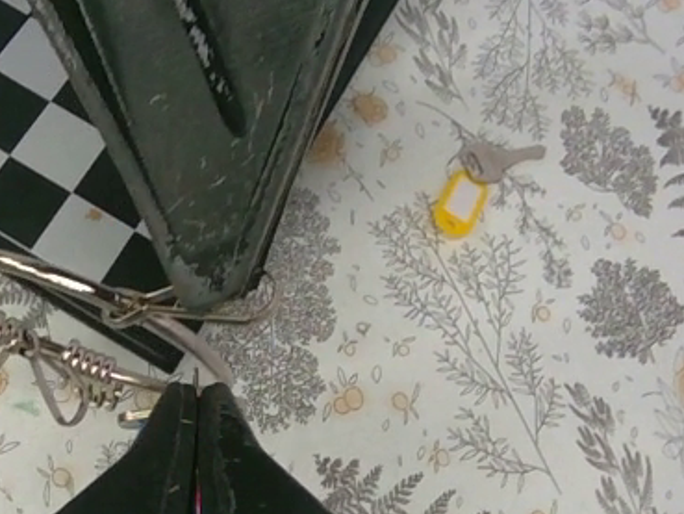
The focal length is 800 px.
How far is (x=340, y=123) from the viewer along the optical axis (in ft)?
1.491

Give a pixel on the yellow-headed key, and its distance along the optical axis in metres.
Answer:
[460, 203], 0.458 metres

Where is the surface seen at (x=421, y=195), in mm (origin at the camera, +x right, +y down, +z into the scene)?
(41, -33, 454)

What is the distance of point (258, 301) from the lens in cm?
40.4

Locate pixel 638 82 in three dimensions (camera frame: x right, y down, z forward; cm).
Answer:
(17.5, -10.4, 52.7)

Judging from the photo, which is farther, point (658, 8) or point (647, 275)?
point (658, 8)

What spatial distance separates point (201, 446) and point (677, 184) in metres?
0.458

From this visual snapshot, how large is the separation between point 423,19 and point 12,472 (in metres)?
0.344

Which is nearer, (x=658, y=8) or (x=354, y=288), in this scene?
(x=354, y=288)

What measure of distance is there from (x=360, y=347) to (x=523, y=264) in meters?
0.107

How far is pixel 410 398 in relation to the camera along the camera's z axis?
41.0 centimetres

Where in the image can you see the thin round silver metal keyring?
(30,271)

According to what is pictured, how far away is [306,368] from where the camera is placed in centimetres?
39.9

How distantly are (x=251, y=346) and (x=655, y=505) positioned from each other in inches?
8.71

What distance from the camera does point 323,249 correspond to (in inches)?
16.71

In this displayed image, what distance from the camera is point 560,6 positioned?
1.744ft

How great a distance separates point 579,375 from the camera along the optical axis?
444 millimetres

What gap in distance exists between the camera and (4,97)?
0.378 metres
